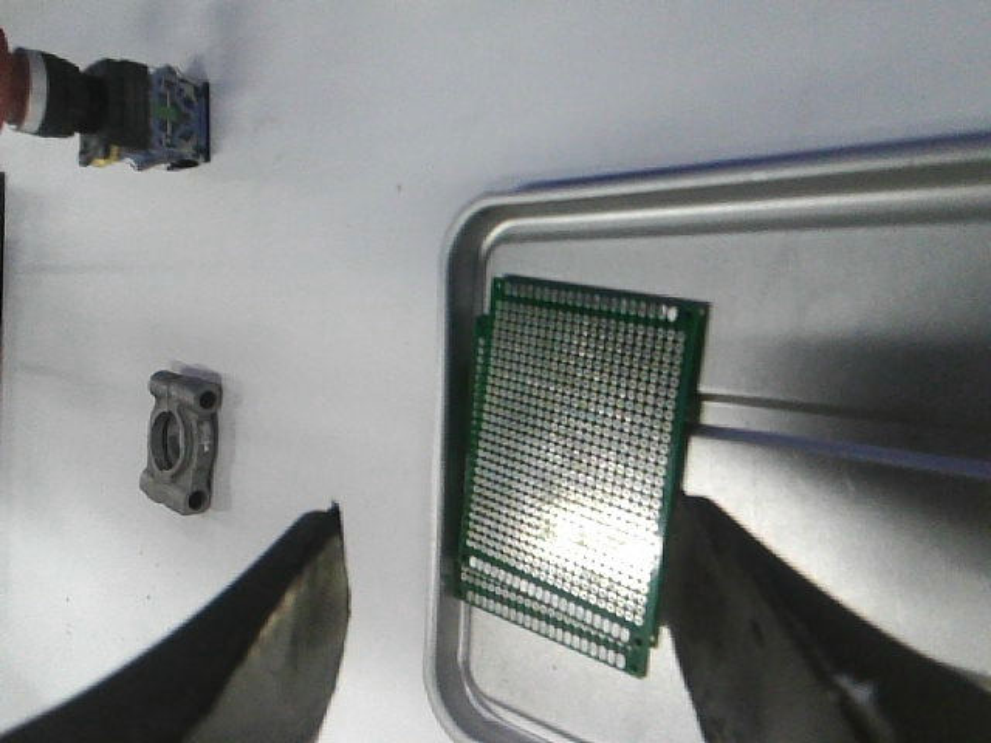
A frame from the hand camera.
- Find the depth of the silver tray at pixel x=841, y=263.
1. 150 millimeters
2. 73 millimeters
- 1
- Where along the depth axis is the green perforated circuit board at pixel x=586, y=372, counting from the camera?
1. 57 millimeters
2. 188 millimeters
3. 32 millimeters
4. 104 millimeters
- 2
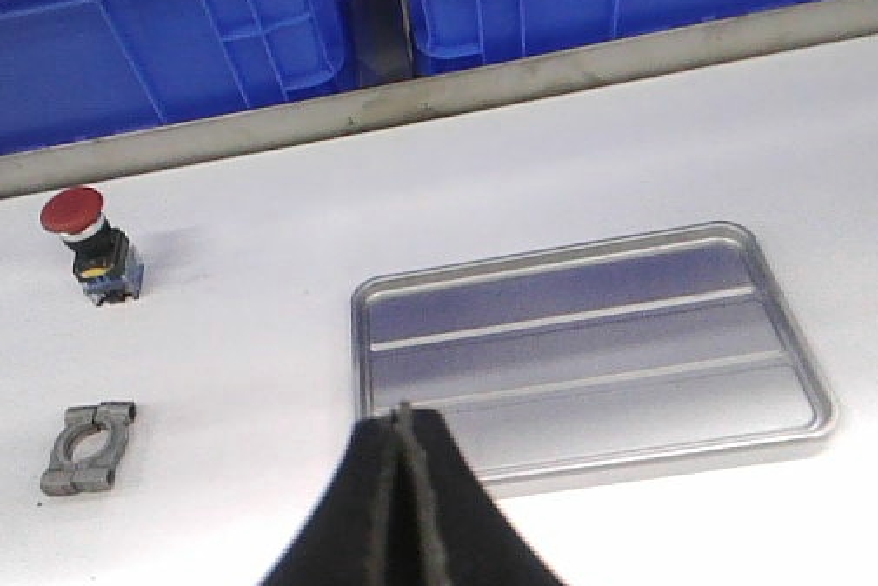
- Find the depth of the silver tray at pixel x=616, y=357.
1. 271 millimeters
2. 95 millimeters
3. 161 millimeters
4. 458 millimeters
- 4
